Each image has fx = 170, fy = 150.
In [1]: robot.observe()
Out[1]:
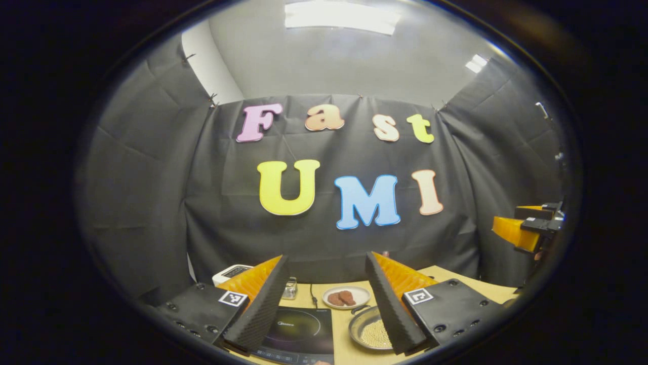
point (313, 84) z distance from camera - 1.982 m
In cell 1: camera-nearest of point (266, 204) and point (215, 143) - Point (266, 204)
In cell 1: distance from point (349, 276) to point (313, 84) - 2.602 m
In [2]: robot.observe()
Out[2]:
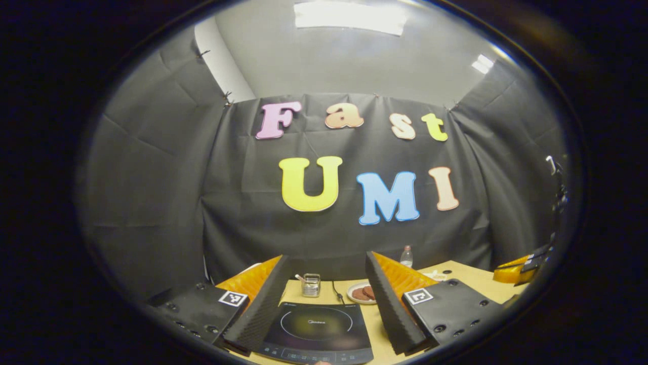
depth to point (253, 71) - 1.657 m
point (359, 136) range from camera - 1.003 m
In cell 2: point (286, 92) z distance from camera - 2.151 m
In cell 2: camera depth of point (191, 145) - 0.748 m
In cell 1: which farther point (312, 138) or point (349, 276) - Point (312, 138)
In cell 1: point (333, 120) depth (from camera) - 1.067 m
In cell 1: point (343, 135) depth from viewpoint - 1.015 m
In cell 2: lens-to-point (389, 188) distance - 0.861 m
